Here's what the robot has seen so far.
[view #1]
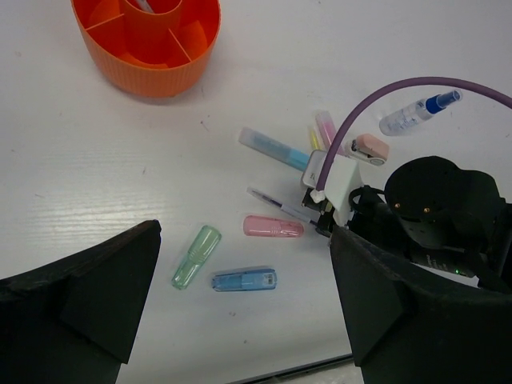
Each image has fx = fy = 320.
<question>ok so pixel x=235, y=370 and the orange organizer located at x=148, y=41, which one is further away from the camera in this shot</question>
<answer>Pixel x=235, y=370</answer>
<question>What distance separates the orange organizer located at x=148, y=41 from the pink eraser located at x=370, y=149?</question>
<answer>Around 12.9 in</answer>
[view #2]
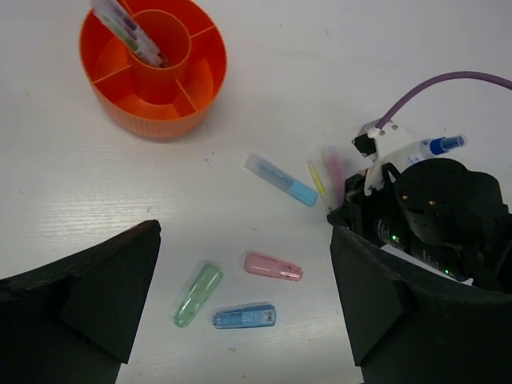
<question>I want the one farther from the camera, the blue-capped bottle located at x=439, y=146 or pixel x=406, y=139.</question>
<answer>The blue-capped bottle located at x=439, y=146</answer>
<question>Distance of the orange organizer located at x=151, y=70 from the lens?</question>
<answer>Around 11.9 in</answer>
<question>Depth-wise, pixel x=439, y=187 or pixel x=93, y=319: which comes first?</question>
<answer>Pixel x=93, y=319</answer>
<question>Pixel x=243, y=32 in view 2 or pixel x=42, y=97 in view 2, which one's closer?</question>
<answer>Pixel x=42, y=97 in view 2</answer>
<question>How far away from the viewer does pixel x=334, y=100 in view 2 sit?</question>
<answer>Around 19.7 in</answer>
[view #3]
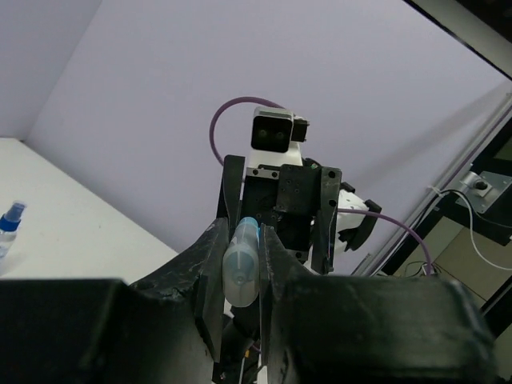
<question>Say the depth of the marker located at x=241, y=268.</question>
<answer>Around 4.7 in</answer>
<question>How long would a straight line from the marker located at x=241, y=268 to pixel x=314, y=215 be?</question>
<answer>Around 8.3 in</answer>
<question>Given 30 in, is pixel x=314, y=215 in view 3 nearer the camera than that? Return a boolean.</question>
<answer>True</answer>
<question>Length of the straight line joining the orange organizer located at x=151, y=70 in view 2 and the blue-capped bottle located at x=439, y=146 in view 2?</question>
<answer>Around 14.8 in</answer>
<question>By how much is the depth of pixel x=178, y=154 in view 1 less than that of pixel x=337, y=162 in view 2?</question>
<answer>2.9 in</answer>
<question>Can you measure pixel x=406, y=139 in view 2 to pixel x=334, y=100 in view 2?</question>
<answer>Around 7.5 in</answer>
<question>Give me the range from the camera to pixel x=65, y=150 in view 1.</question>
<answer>Around 14.4 in</answer>
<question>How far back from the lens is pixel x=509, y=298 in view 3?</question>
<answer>Around 119.3 in</answer>
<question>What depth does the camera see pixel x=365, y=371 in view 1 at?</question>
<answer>Around 4.0 in</answer>
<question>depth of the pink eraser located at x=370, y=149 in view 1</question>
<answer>Around 18.3 in</answer>
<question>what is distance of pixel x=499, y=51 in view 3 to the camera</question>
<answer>Around 105.2 in</answer>
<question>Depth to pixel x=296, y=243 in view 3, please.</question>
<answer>Around 12.9 in</answer>
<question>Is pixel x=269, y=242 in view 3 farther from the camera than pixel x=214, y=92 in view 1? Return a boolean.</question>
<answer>False</answer>
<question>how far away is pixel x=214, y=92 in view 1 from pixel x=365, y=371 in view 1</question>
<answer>Around 15.7 in</answer>
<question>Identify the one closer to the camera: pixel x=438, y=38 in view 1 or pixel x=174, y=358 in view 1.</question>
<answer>Pixel x=174, y=358 in view 1</answer>
